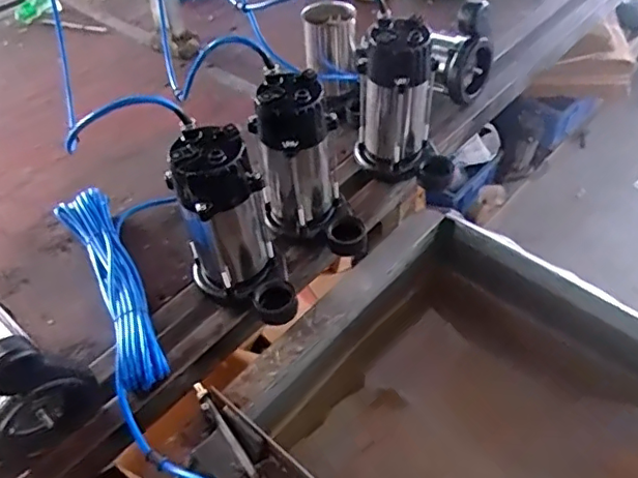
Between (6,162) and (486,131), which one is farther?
(486,131)

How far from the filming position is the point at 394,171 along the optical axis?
0.904 meters

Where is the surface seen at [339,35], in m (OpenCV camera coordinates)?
(0.033, -0.334, 0.962)

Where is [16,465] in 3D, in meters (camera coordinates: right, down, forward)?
(-0.338, 0.253, 0.653)

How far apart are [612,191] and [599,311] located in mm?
1189

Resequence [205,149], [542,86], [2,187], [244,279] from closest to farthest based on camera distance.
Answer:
[205,149] < [244,279] < [2,187] < [542,86]

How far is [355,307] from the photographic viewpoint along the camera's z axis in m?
0.754

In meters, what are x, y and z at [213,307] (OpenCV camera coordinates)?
(-0.141, 0.092, 0.783)

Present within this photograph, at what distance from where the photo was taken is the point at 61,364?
24.35 inches

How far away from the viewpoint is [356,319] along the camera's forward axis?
769mm

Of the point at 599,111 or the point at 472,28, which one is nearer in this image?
the point at 472,28

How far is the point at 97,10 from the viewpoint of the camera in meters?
1.411

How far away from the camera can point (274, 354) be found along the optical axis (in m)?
0.714

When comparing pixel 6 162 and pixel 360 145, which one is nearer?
pixel 360 145

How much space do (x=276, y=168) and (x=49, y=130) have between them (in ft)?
1.707

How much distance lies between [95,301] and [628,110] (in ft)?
5.947

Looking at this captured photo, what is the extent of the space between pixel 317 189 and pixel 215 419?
0.352 metres

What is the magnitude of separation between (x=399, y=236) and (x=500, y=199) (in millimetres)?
1060

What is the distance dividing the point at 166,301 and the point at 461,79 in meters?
0.600

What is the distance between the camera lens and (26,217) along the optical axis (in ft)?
3.189

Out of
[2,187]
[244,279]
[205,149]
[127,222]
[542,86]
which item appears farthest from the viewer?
[542,86]

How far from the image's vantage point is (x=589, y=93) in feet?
5.926

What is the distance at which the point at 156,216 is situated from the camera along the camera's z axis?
890 mm
